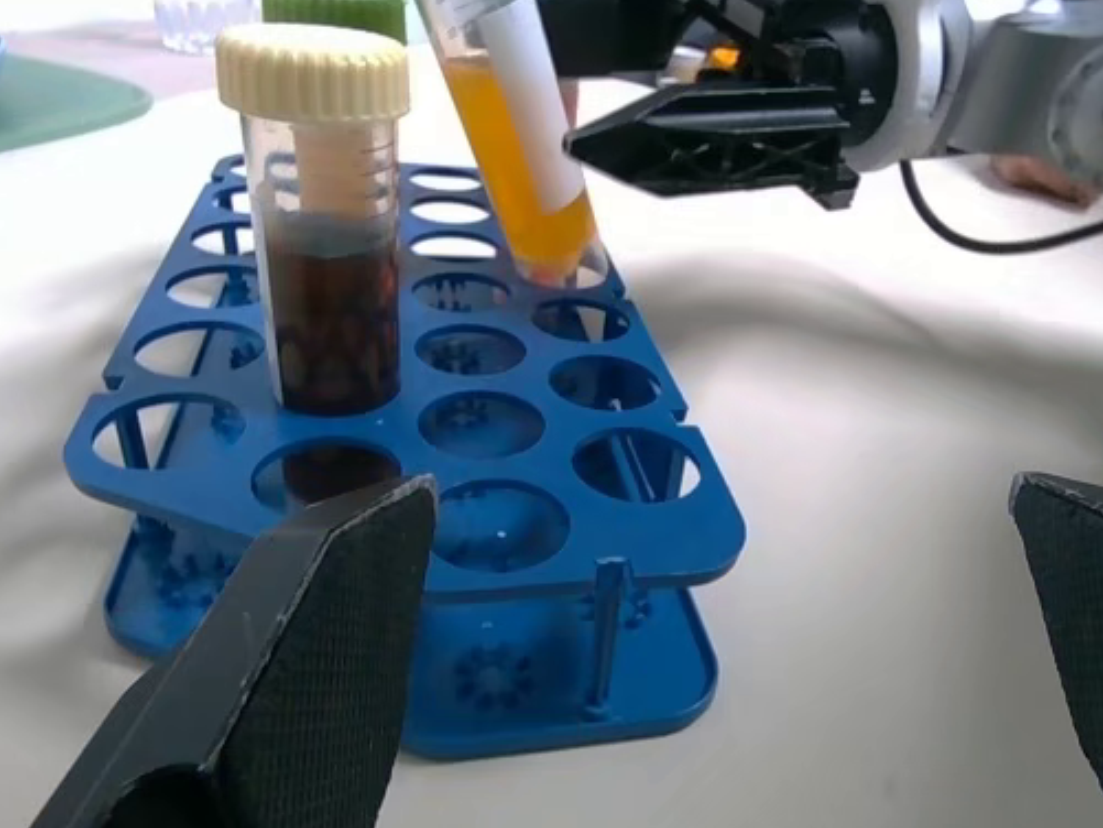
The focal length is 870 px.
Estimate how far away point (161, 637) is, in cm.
18.6
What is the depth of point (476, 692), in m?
0.191
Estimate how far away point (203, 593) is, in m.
0.195
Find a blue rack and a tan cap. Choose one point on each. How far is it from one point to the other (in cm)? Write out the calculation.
Blue rack: at (586, 514), depth ≈ 17.9 cm
Tan cap: at (291, 73), depth ≈ 15.7 cm
Gap across the image ≈ 9.8 cm
Depth gap = 17.9 − 15.7 = 2.2 cm
Straight-line distance = √(gap across the image² + depth gap²) = √(9.8² + 2.2²) = 10.0 cm
